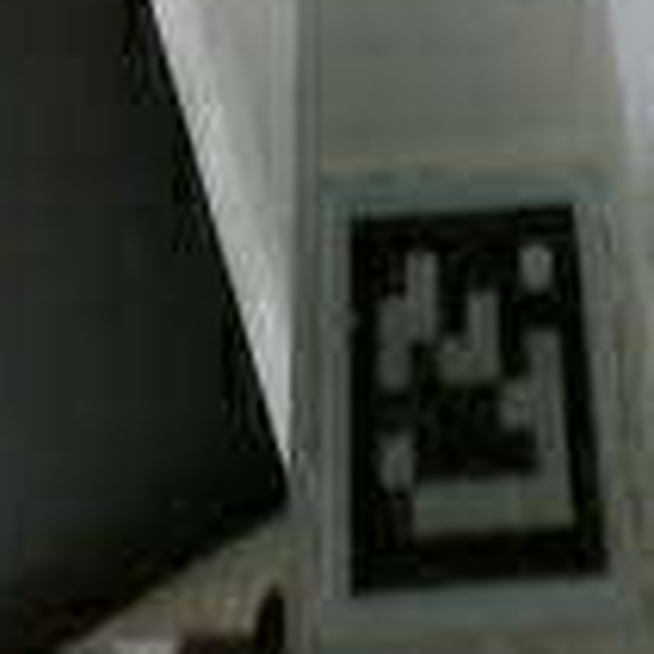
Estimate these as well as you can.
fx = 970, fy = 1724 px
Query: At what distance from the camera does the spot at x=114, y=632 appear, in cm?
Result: Approximately 23.7 centimeters.
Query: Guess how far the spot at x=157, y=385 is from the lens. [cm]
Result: I'd say 22.3 centimeters.
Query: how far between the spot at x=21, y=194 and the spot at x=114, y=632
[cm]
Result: About 6.3 centimeters apart.
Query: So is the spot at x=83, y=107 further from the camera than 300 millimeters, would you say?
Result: No
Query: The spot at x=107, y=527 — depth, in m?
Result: It's roughly 0.232 meters from the lens.
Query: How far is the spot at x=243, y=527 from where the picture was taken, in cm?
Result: Roughly 23.4 centimeters.
